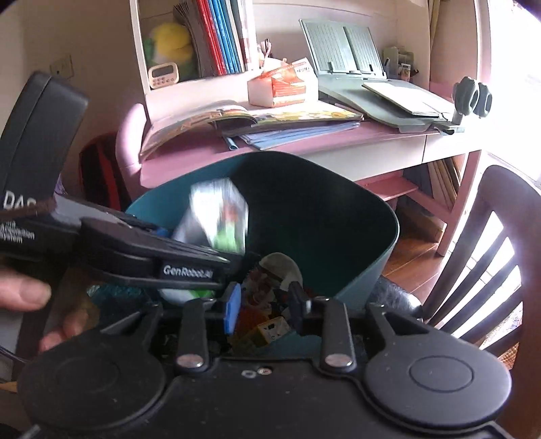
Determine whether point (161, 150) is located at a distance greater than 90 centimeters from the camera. Nope
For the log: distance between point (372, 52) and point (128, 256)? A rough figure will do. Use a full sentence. The Euclidean distance from point (372, 52) to point (128, 256) measures 100 centimeters.
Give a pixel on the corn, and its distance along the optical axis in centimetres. The camera can't see the corn from here.
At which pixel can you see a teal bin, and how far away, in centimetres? (365, 216), 25 centimeters
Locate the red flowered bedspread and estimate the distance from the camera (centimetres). The camera can't see the red flowered bedspread from here.
